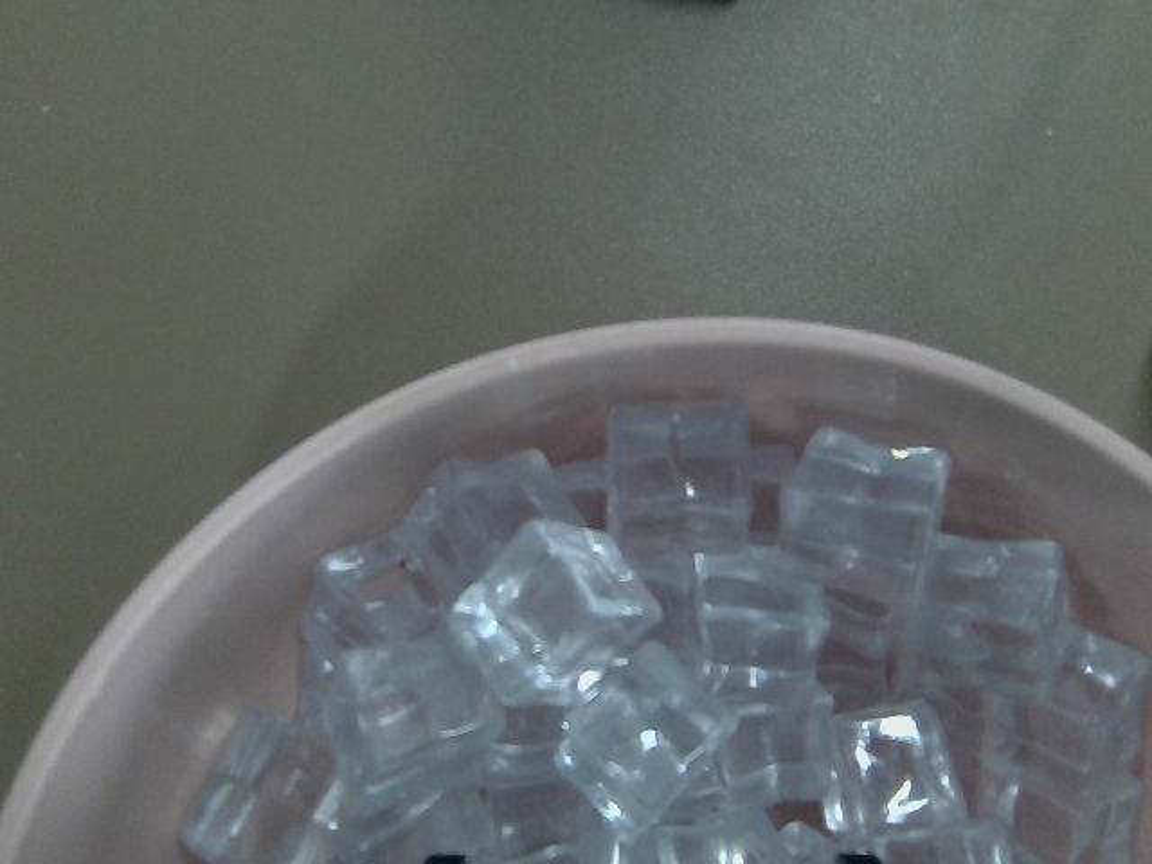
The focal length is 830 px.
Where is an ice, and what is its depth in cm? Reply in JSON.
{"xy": [558, 603], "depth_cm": 13.5}
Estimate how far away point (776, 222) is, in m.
0.21
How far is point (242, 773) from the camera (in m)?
0.14
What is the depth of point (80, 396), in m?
0.20
